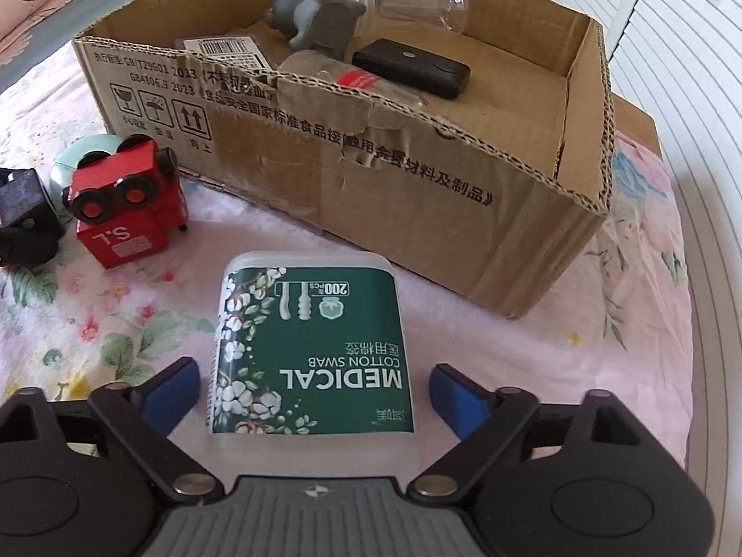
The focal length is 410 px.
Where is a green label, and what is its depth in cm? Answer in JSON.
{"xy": [310, 356], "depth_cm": 11.6}
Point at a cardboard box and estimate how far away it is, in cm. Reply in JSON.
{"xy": [484, 195], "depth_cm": 11.8}
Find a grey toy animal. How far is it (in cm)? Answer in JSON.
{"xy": [319, 18], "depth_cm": 20.7}
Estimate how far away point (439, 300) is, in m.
0.171
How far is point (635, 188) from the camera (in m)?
0.213
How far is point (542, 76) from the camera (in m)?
0.259
